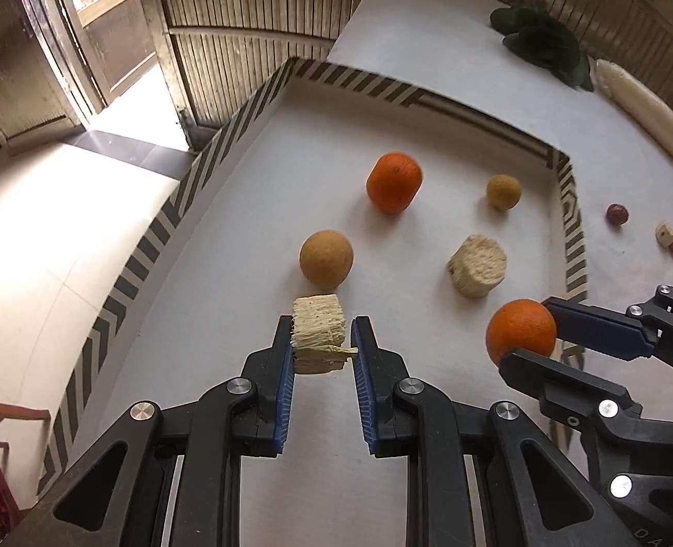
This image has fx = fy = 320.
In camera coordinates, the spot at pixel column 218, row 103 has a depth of 36.6 in.
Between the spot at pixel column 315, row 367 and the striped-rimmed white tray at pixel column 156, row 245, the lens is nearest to the spot at pixel column 315, row 367.
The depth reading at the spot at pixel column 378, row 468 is 5.2 in.
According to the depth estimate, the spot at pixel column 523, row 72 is 11.3 in from the camera.
